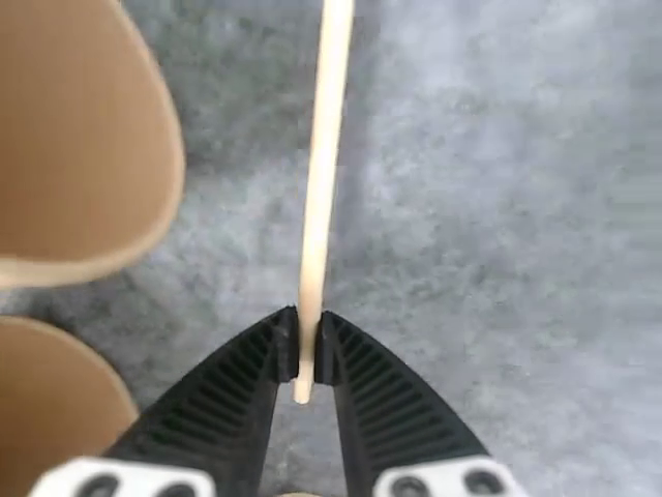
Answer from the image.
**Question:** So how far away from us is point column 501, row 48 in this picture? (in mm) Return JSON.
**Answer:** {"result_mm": 111}

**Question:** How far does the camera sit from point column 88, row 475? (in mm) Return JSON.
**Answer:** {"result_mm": 71}

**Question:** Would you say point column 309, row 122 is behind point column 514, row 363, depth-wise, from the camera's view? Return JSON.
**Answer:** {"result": false}

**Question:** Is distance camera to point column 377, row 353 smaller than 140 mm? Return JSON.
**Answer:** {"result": true}

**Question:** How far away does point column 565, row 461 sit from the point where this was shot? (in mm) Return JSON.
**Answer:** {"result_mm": 167}

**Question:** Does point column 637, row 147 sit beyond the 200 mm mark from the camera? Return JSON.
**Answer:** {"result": false}

